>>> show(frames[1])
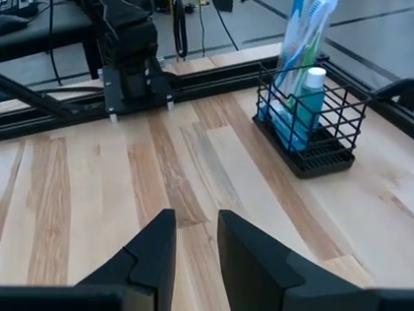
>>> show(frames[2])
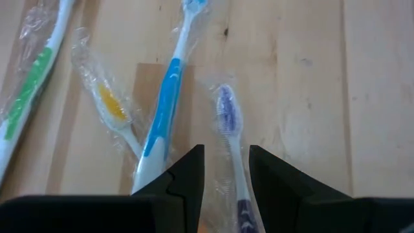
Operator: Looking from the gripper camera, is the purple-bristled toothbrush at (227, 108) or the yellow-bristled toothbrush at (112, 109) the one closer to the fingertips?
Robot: purple-bristled toothbrush
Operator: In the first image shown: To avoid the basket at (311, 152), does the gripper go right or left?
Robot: left
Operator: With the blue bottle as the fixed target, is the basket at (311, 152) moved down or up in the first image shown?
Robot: up
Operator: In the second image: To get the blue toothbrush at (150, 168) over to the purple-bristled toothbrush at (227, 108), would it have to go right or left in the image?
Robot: right
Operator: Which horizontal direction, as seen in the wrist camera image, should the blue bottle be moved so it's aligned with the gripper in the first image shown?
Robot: left
